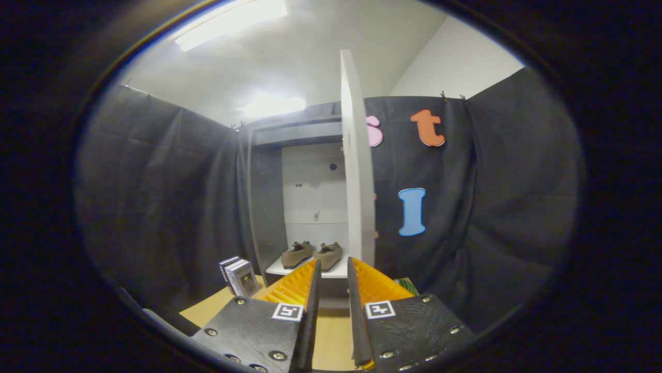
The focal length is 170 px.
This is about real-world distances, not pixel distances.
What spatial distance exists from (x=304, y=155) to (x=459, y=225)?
0.943m

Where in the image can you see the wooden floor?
[331,336]

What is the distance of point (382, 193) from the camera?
875mm

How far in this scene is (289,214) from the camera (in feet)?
2.710

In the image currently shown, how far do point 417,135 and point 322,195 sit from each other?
636 mm

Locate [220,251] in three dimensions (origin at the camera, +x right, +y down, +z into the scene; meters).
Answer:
(-0.756, 0.437, 0.860)

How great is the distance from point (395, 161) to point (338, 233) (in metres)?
0.516

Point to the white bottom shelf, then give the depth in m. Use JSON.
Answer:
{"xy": [279, 269], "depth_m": 0.555}

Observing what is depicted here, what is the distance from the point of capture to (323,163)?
813mm

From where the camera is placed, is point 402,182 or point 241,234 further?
point 241,234

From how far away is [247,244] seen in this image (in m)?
1.041

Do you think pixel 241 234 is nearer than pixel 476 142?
No

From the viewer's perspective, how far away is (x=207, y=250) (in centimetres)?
76.8

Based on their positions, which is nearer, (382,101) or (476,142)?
(476,142)

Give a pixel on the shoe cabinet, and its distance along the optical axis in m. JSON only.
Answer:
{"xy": [269, 207], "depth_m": 0.658}

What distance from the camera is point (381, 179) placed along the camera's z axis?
2.864 ft

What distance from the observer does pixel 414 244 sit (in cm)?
83.0

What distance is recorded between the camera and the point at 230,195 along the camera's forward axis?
3.352ft

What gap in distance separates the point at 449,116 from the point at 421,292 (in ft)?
4.190

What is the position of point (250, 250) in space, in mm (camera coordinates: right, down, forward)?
(-604, 466, 1036)
